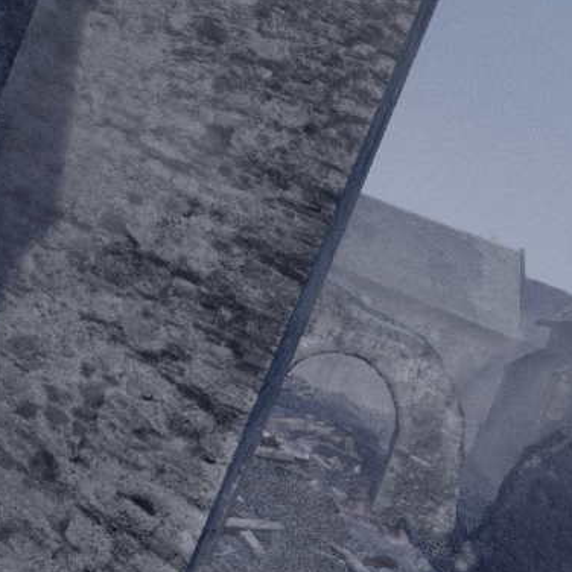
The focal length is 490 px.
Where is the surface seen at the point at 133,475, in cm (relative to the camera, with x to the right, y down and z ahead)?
(-100, 119, 334)

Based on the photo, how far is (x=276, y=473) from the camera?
10077 millimetres

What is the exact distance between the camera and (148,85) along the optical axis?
11.6 ft

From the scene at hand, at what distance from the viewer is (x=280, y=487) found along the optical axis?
32.0 feet

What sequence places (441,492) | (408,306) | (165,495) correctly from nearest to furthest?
(165,495) < (441,492) < (408,306)

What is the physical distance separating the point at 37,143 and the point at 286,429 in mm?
13037

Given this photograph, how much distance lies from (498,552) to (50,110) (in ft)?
34.7

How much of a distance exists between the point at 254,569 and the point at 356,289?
24604 millimetres

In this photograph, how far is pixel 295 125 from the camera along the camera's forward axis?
3.43 meters

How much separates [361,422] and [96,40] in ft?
62.4

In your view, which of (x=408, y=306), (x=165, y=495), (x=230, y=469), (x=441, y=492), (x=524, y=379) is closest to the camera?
(x=165, y=495)

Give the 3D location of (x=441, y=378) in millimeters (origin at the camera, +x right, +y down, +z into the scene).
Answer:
(3468, 1966, 11453)

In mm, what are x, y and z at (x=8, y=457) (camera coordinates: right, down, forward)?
(-1864, 1116, 3415)

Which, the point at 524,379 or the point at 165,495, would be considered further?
the point at 524,379

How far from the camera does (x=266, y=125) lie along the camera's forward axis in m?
3.44

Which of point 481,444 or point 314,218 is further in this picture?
point 481,444

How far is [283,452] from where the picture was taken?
36.3 feet

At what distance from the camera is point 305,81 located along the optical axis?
3.45m

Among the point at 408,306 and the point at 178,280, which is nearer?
the point at 178,280

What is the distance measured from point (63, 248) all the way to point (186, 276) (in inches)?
37.4

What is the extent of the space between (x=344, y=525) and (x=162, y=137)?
790cm

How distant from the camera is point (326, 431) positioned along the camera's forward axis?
51.2ft

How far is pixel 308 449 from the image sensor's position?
1428 cm
